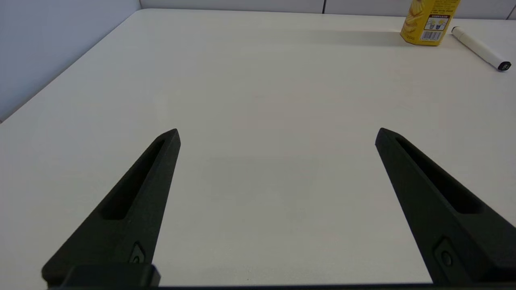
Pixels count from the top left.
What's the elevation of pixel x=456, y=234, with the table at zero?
11.2 centimeters
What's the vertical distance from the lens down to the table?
17.7 centimeters
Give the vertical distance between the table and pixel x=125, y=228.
11.4 centimeters
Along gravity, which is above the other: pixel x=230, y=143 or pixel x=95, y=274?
pixel x=95, y=274
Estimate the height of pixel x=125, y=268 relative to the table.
11.8 centimeters
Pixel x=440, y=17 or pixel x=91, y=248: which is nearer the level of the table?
pixel x=440, y=17
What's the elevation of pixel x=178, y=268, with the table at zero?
0.0 centimeters
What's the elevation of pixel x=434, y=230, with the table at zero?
10.4 centimeters
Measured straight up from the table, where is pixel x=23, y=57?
3.9 centimeters
